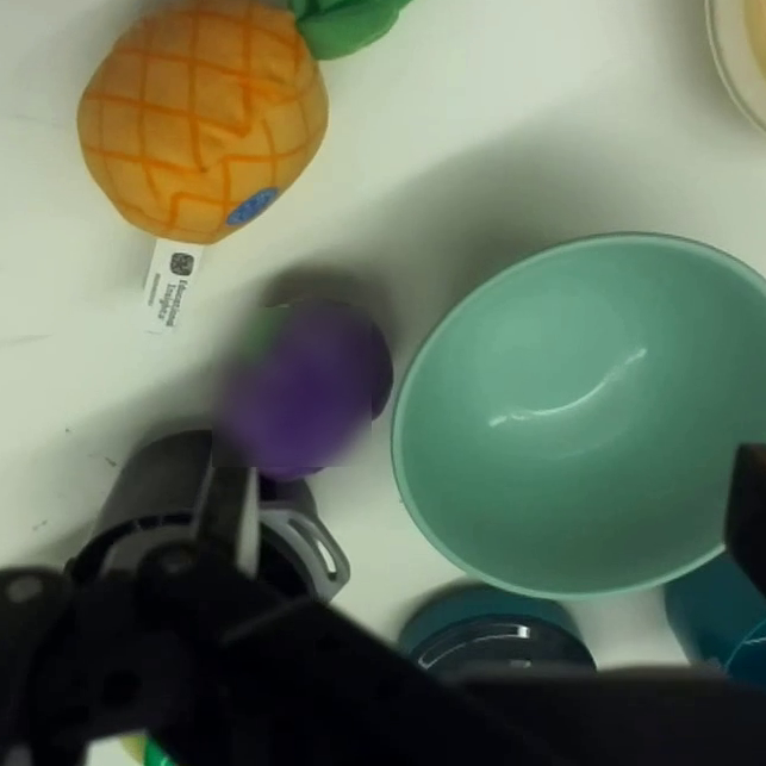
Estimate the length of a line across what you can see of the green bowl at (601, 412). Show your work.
Physical size ≈ 16.7 cm
Edges: (467, 572), (730, 255)
Size in the image = √((730 - 467)² + (572 - 255)²) = 412 px
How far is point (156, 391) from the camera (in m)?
0.44
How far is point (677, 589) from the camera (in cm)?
47.9
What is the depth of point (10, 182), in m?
0.39
